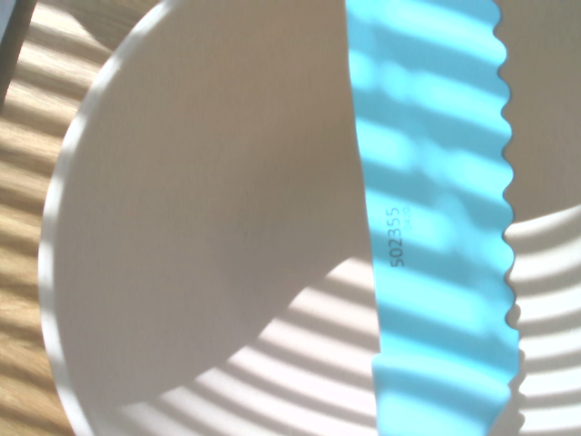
Of the point at <86, 71> and the point at <73, 217>, the camera is farther from the point at <86, 71>.
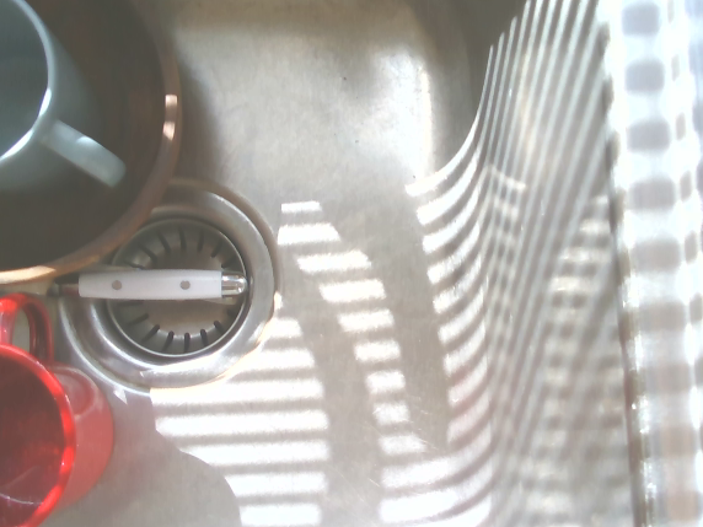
Of the grey-blue mug at <55, 135> and the round brown bowl at <101, 214>, the camera is farther from the round brown bowl.
